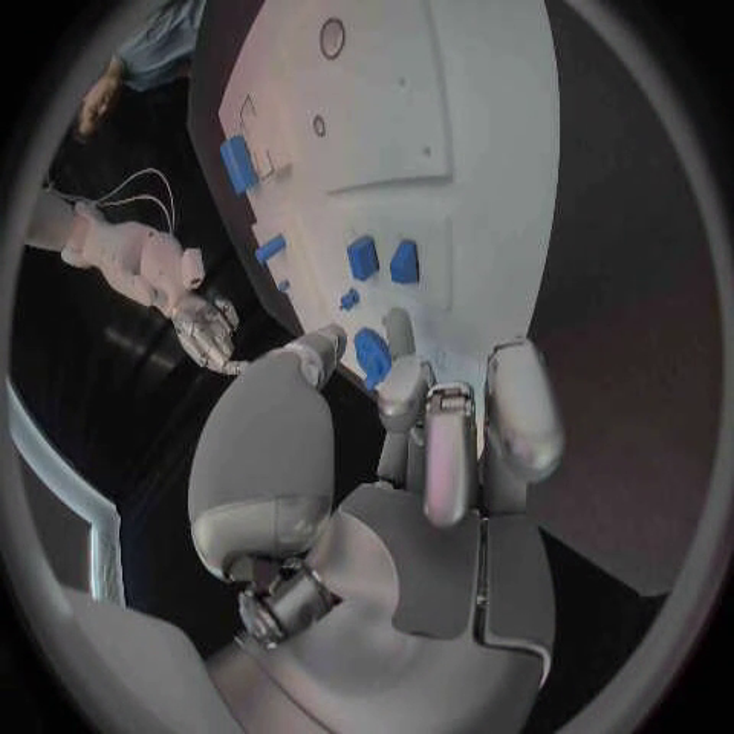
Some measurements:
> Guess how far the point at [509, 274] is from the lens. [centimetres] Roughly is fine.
9 cm or so.
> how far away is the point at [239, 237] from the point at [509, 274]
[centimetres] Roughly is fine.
Around 54 cm.
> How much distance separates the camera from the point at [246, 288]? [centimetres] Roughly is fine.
About 94 cm from the camera.
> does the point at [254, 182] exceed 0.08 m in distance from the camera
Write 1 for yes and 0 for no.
1
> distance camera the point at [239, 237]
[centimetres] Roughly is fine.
I'd say 40 cm.
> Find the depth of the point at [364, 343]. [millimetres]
235 mm from the camera.
